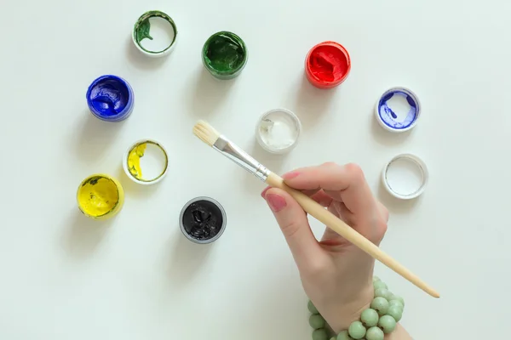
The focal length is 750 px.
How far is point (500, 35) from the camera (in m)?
0.564
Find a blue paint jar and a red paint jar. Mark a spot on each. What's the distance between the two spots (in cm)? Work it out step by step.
Blue paint jar: at (110, 99), depth ≈ 54.6 cm
Red paint jar: at (327, 65), depth ≈ 55.4 cm
Difference across the image ≈ 16.2 cm
Depth difference = 55.4 - 54.6 = 0.8 cm
Straight-line distance = √(difference across the image² + depth difference²) = √(16.2² + 0.8²) = 16.2 cm
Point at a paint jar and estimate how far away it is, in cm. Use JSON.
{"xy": [225, 55], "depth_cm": 55.2}
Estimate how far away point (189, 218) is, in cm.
54.2
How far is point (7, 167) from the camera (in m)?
0.542
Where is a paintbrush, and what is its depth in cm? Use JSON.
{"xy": [304, 202], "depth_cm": 46.5}
